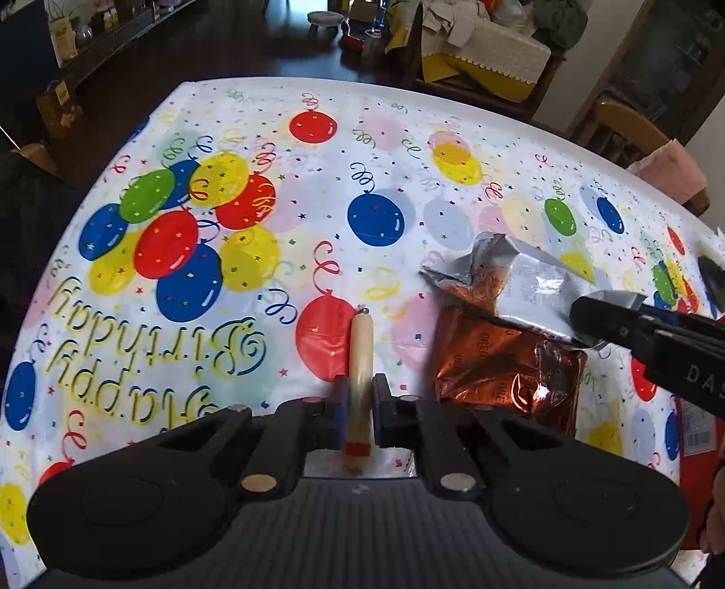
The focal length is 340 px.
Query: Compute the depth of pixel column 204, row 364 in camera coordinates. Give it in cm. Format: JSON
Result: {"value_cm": 16.2}
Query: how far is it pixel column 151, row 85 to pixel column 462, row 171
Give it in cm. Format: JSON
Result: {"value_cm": 208.2}
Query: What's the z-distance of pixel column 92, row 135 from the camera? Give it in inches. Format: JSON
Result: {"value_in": 46.0}
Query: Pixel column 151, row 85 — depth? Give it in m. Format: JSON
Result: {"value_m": 1.403}
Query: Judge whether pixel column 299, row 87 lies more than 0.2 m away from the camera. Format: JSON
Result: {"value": true}
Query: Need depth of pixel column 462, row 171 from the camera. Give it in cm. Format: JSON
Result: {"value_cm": 26.5}
